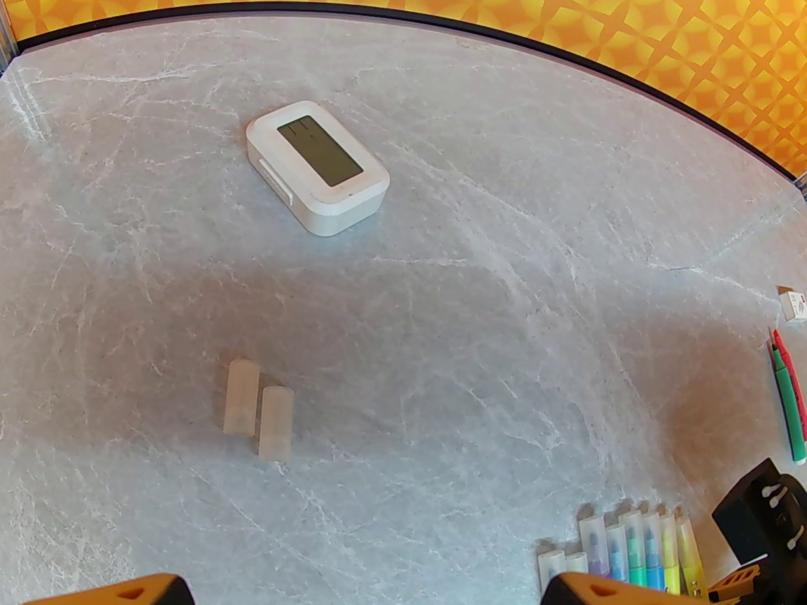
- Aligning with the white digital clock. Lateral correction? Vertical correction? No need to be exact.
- Left 1 cm, up 7 cm.
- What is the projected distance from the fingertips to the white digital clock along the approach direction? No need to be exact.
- 21 cm.
